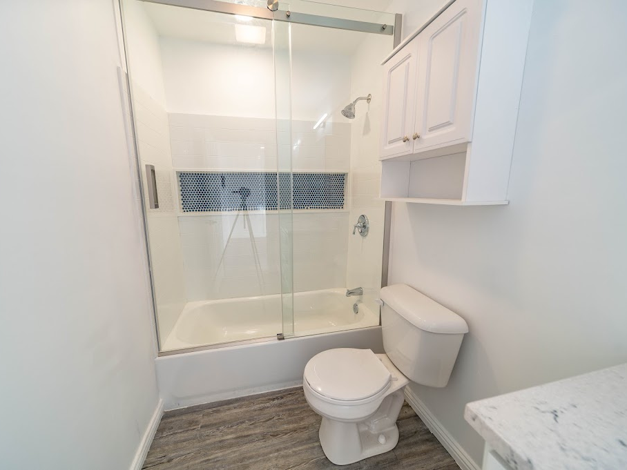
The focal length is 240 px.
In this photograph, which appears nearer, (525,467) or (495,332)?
(525,467)

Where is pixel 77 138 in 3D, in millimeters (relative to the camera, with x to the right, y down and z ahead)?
(-846, -346, 817)

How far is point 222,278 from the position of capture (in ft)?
7.23

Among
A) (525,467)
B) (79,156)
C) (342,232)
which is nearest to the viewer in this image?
(525,467)

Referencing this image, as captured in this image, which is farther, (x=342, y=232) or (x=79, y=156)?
(x=342, y=232)

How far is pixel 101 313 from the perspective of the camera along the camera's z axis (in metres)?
0.91

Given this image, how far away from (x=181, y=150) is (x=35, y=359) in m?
1.74

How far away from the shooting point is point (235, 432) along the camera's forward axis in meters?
1.35

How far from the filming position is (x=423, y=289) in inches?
56.1

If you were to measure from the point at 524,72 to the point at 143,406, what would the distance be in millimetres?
2242

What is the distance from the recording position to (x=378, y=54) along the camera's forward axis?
1730mm

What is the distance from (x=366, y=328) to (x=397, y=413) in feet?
1.78

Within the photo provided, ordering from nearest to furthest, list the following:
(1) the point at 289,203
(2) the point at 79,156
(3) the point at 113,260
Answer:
(2) the point at 79,156
(3) the point at 113,260
(1) the point at 289,203

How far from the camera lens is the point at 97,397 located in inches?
34.1

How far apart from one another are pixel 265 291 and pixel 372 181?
1393mm

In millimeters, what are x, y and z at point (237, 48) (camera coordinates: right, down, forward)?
(-635, -1525, 1930)

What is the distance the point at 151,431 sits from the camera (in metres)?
1.28

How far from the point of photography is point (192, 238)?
6.84ft

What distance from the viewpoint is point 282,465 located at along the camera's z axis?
1.19 metres

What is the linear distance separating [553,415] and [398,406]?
1.06 meters

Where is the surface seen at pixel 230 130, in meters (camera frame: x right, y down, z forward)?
(-0.72, -0.91, 2.04)

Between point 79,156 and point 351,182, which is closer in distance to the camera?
point 79,156

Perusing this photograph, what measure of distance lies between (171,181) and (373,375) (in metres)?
1.96
